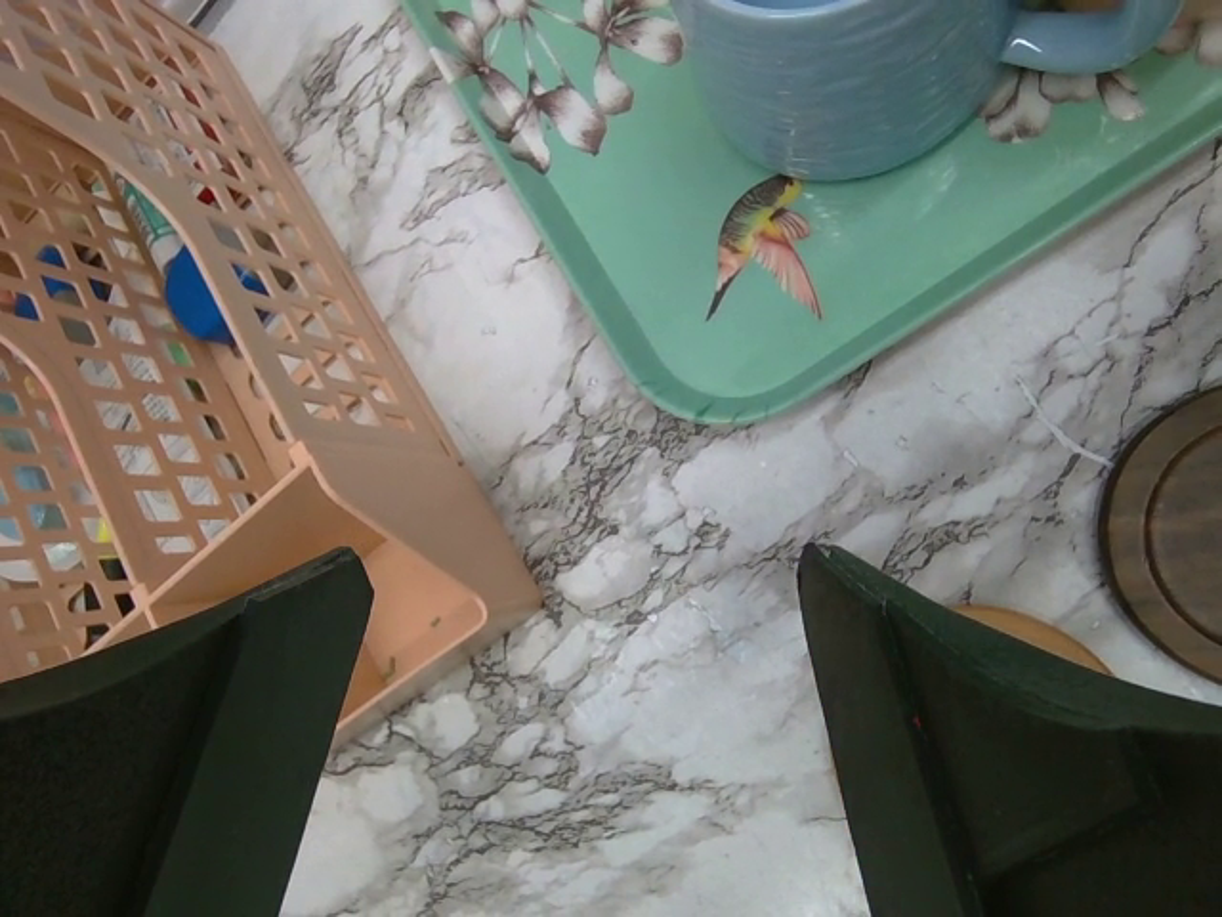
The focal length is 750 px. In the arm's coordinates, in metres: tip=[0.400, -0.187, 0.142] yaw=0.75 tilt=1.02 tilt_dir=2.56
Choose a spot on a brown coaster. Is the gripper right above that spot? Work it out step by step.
Brown coaster: pixel (1159, 514)
Spot straight below the gripper: (723, 553)
Gap right in the picture ≈ 0.131 m
Gap up in the picture ≈ 0.011 m
Picture right, in the arm's axes = (cos(yaw), sin(yaw)) = (cos(0.75), sin(0.75)) = (0.732, 0.682)
Picture up, in the arm's axes = (-sin(yaw), cos(yaw)) = (-0.682, 0.732)
Move = gap right × picture right + gap up × picture up = 0.131 × (0.732, 0.682) + 0.011 × (-0.682, 0.732) = (0.088, 0.097) m
Goal = tip + move = (0.400, -0.187) + (0.088, 0.097) = (0.488, -0.090) m
Length of the move = √(0.088² + 0.097²) = 0.131 m
Lined up (within 0.02 m)? 0.131 ≥ 0.02, so no
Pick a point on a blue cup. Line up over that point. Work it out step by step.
Blue cup: pixel (829, 90)
Spot straight below the gripper: (723, 553)
Gap right in the picture ≈ 0.047 m
Gap up in the picture ≈ 0.125 m
Picture right, in the arm's axes = (cos(yaw), sin(yaw)) = (cos(0.75), sin(0.75)) = (0.732, 0.682)
Picture up, in the arm's axes = (-sin(yaw), cos(yaw)) = (-0.682, 0.732)
Move = gap right × picture right + gap up × picture up = 0.047 × (0.732, 0.682) + 0.125 × (-0.682, 0.732) = (-0.051, 0.124) m
Goal = tip + move = (0.400, -0.187) + (-0.051, 0.124) = (0.349, -0.063) m
Length of the move = √((-0.051)² + 0.124²) = 0.134 m
Already lined up (within 0.02 m)? 0.134 ≥ 0.02, so no
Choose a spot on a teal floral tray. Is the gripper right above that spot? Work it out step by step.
Teal floral tray: pixel (575, 90)
Spot straight below the gripper: (723, 553)
Gap right in the picture ≈ -0.052 m
Gap up in the picture ≈ 0.179 m
Picture right, in the arm's axes = (cos(yaw), sin(yaw)) = (cos(0.75), sin(0.75)) = (0.732, 0.682)
Picture up, in the arm's axes = (-sin(yaw), cos(yaw)) = (-0.682, 0.732)
Move = gap right × picture right + gap up × picture up = -0.052 × (0.732, 0.682) + 0.179 × (-0.682, 0.732) = (-0.160, 0.096) m
Goal = tip + move = (0.400, -0.187) + (-0.160, 0.096) = (0.240, -0.091) m
Length of the move = √((-0.160)² + 0.096²) = 0.187 m
Lined up (within 0.02 m)? 0.187 ≥ 0.02, so no
